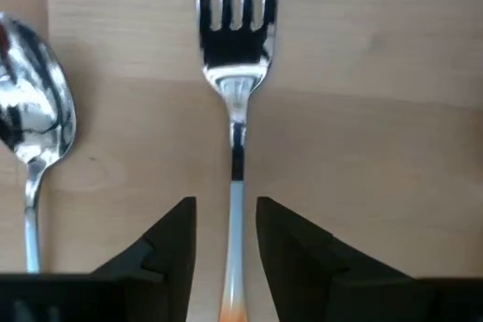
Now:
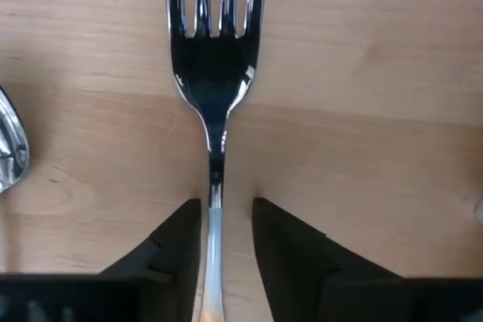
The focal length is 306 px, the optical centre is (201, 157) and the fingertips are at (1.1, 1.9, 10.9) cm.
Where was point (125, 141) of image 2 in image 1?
[158, 124]
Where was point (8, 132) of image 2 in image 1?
[61, 105]
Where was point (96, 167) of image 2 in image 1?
[131, 146]
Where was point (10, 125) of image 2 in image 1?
[63, 99]
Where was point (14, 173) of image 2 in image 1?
[60, 148]
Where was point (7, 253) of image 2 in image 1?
[47, 229]
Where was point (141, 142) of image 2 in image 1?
[171, 124]
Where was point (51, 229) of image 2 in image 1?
[85, 206]
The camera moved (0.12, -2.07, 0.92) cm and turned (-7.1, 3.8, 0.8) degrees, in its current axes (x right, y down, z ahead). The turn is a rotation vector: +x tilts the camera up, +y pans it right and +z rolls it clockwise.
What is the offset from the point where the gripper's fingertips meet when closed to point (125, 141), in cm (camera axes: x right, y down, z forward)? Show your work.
Match in image 1: (158, 124)
Lens distortion: small
Corrected for the turn = (158, 124) rotated by (7.1, -3.8, -0.8) degrees = (135, 85)
Shift in y = 85 − 141 = -56 px
Pixels from centre = 85 − 157 = -72 px
Depth = (focal length × move down − pixels from centre × move ahead) ÷ shift = (306 × (-2.07) − (-72) × 0.92) ÷ (-56) = (-633.42 − (-66.24)) ÷ (-56) = -567.18 ÷ (-56) = 10.1 cm
Right of the camera = (x − centre x) × depth ÷ focal length = (125 − 201) × 10.1 ÷ 306 = -2.5 cm
Down from the camera = (y − centre y) × depth ÷ focal length = (141 − 157) × 10.1 ÷ 306 = -0.5 cm
Offset = (right, down, depth) − fingertips = (-2.5, -0.5, 10.1) − (1.1, 1.9, 10.9) = (-3.6, -2.4, -0.8) cm
Between the fingers? no
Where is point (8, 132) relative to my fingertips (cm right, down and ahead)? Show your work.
Match in image 1: (61, 105)
Lens distortion: small
Corrected for the turn = (61, 105) rotated by (7.1, -3.8, -0.8) degrees = (30, 65)
Shift in y = 65 − 132 = -67 px
Pixels from centre = 65 − 157 = -92 px
Depth = (focal length × move down − pixels from centre × move ahead) ÷ shift = (306 × (-2.07) − (-92) × 0.92) ÷ (-67) = (-633.42 − (-84.64)) ÷ (-67) = -548.78 ÷ (-67) = 8.2 cm
Right of the camera = (x − centre x) × depth ÷ focal length = (8 − 201) × 8.2 ÷ 306 = -5.2 cm
Down from the camera = (y − centre y) × depth ÷ focal length = (132 − 157) × 8.2 ÷ 306 = -0.7 cm
Offset = (right, down, depth) − fingertips = (-5.2, -0.7, 8.2) − (1.1, 1.9, 10.9) = (-6.3, -2.6, -2.7) cm
Between the fingers? no
